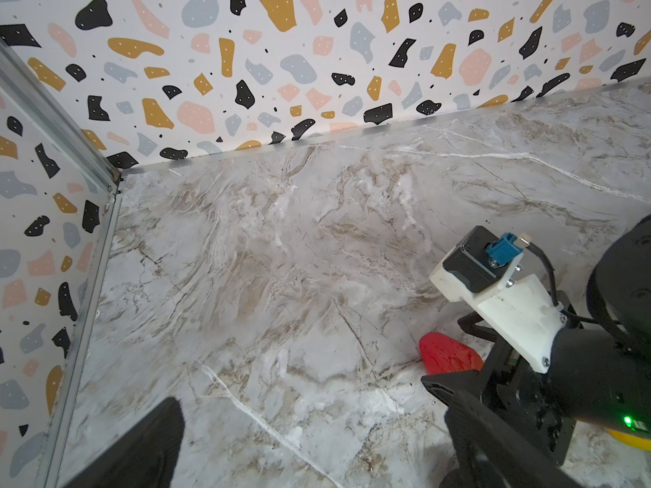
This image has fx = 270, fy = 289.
Depth ordering question: the spot at pixel x=510, y=250 in front of the spot at pixel x=57, y=186 relative to the camera? Reply YES or NO. -> YES
Is the distance from the camera to the spot at pixel x=374, y=417 smaller than the distance from the camera to the spot at pixel x=537, y=68? Reply YES or NO. -> YES
If I'm looking through this camera, how far away is the spot at pixel x=233, y=181 in m? -> 0.472 m
What's the depth to the spot at pixel x=136, y=345 in m? -> 0.338 m
Are the camera and the spot at pixel x=326, y=61 separated by more than 1.1 m? Reply YES or NO. -> NO
What's the spatial distance between the spot at pixel x=510, y=250 and the spot at pixel x=233, y=181 in m? -> 0.415 m
